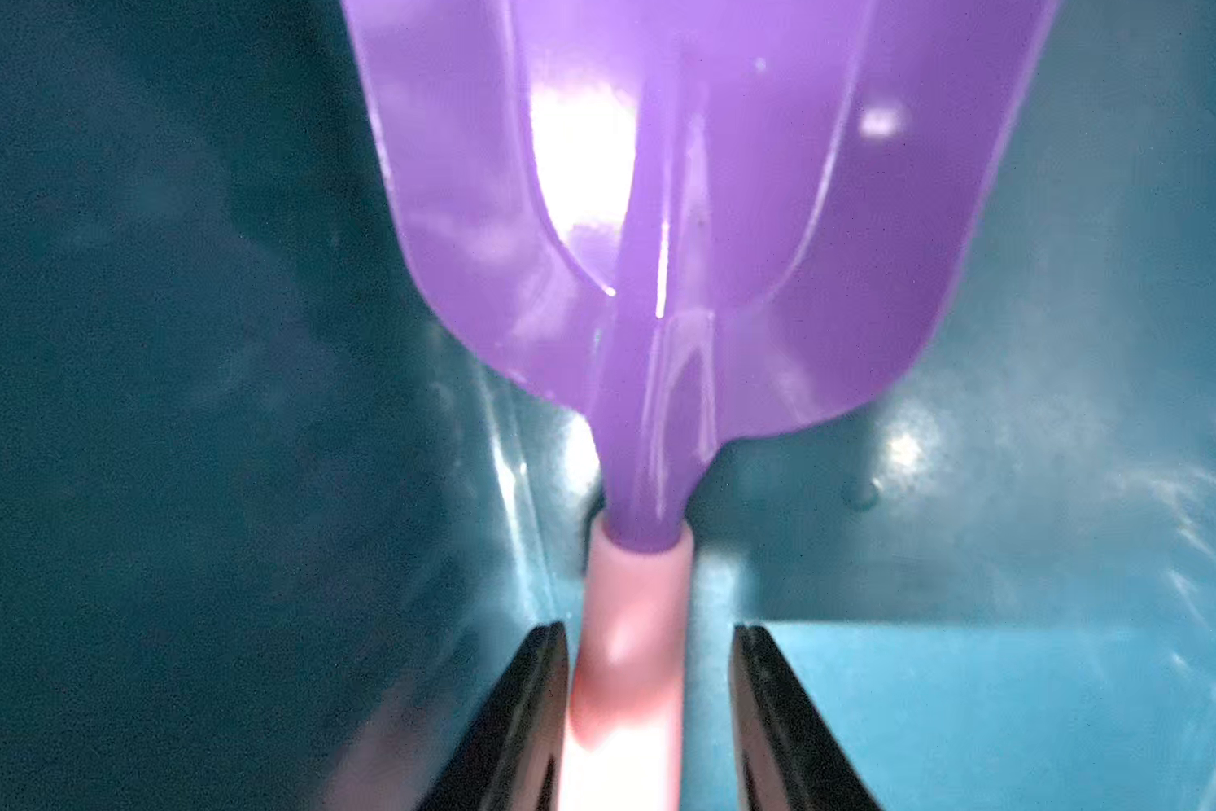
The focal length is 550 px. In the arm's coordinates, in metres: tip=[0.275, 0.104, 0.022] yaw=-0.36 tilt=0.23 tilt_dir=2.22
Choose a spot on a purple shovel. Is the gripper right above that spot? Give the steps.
Purple shovel: pixel (722, 120)
Going straight down, the gripper lands at: (661, 651)
Error right in the image ≈ 0.006 m
Error up in the image ≈ 0.080 m
Image right, in the arm's axes = (cos(yaw), sin(yaw)) = (cos(-0.36), sin(-0.36)) = (0.936, -0.352)
Image up, in the arm's axes = (-sin(yaw), cos(yaw)) = (0.352, 0.936)
Move = error right × image right + error up × image up = 0.006 × (0.936, -0.352) + 0.080 × (0.352, 0.936) = (0.034, 0.073) m
Goal = tip + move = (0.275, 0.104) + (0.034, 0.073) = (0.309, 0.177) m
Distance to move = √(0.034² + 0.073²) = 0.081 m
Lined up (within 0.02 m)? 0.081 ≥ 0.02, so no
